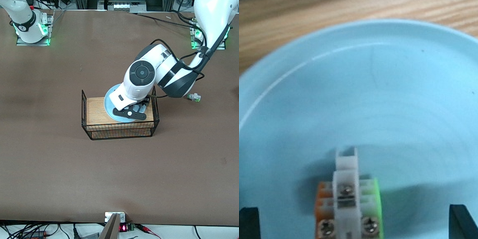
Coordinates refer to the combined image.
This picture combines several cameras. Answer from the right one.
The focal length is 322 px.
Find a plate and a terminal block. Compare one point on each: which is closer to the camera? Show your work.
Plate: at (440, 130), depth ≈ 16.9 cm
Terminal block: at (348, 221), depth ≈ 13.5 cm
Comparison: 13.5 < 16.9
Closer: terminal block
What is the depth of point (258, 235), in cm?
14.9
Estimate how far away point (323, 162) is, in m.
0.166
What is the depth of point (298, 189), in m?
0.168
